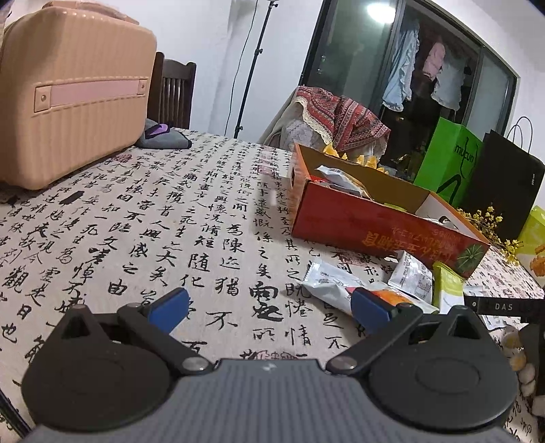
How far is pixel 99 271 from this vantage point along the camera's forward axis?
0.558 ft

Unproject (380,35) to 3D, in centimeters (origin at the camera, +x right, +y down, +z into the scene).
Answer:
(93.3, -163.1, 155.6)

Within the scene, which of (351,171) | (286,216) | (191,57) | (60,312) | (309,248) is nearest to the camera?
(60,312)

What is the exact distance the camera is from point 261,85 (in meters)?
1.602

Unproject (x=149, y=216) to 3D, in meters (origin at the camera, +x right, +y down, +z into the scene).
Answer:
(-0.133, -0.011, 0.258)

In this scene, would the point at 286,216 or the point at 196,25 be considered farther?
the point at 196,25

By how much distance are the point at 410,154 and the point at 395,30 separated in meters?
2.236

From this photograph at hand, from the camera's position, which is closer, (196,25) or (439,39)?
(196,25)

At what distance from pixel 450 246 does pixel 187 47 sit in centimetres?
118.9

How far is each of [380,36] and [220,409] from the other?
8.022ft

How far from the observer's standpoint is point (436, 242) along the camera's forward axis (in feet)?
0.953

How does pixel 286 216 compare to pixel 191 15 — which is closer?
pixel 286 216

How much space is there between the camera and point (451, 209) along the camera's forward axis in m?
0.412

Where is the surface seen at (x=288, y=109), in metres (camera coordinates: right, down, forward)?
(0.090, -0.584, 1.175)

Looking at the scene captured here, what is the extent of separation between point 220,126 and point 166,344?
1915 millimetres

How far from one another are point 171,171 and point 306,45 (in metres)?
1.803

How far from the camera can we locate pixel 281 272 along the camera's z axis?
236 mm

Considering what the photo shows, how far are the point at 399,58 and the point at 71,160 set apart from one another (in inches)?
115.54

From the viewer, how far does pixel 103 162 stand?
349 mm

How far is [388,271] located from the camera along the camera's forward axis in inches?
11.31

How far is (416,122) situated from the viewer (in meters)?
2.893

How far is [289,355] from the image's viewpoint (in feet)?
0.520

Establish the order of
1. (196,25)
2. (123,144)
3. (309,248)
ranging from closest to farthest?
(309,248), (123,144), (196,25)
